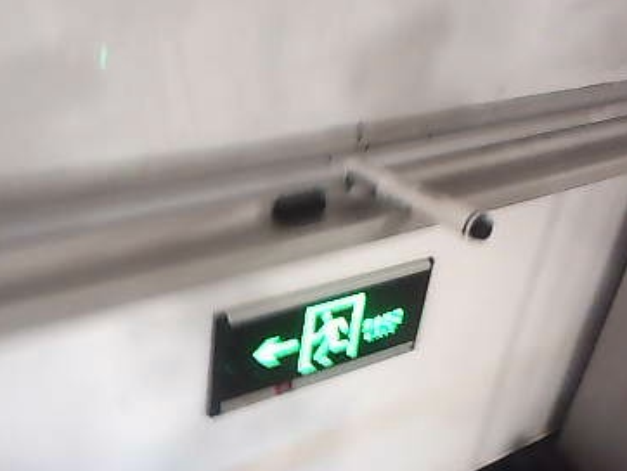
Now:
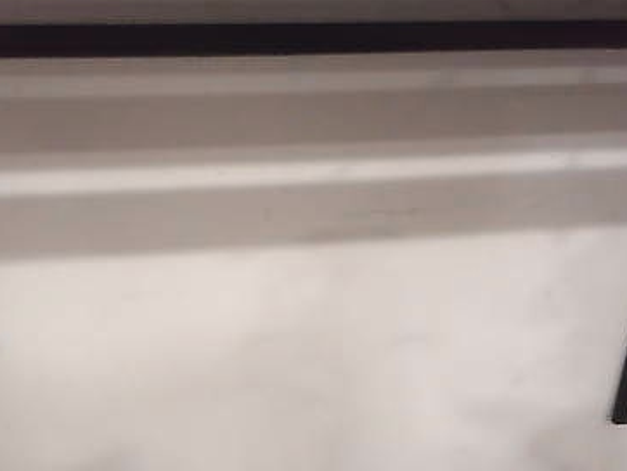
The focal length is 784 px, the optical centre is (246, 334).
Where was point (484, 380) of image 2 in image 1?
[92, 412]
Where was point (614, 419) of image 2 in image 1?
[209, 414]
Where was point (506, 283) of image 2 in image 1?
[96, 334]
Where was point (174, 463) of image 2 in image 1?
out of view
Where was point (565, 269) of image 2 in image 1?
[145, 313]
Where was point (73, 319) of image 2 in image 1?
out of view
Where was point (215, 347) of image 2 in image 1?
out of view
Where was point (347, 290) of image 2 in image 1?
out of view
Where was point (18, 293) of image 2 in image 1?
out of view
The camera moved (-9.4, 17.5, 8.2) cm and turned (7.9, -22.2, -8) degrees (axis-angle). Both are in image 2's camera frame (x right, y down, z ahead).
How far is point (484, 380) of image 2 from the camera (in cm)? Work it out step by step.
In image 1: (92, 412)
Lens distortion: small
With the camera's turn undone = (92, 412) rotated by (-7.9, 22.2, 8) degrees = (382, 523)
Shift in y = 523 − 380 = 143 px
Pixels from centre = 523 − 334 = 189 px
Depth = (focal length × move down − pixels from centre × move ahead) / shift = (784 × 17.5 − 189 × 8.2) / 143 = (13720 − 1549.8) / 143 = 12170.2 / 143 = 85.1 cm
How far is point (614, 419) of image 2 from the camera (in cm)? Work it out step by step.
In image 1: (209, 414)
Lens distortion: small
With the camera's turn undone = (209, 414) rotated by (-7.9, 22.2, 8) degrees = (506, 551)
Shift in y = 551 − 419 = 132 px
Pixels from centre = 551 − 334 = 217 px
Depth = (focal length × move down − pixels from centre × move ahead) / shift = (784 × 17.5 − 217 × 8.2) / 132 = (13720 − 1779.4) / 132 = 11940.6 / 132 = 90.5 cm
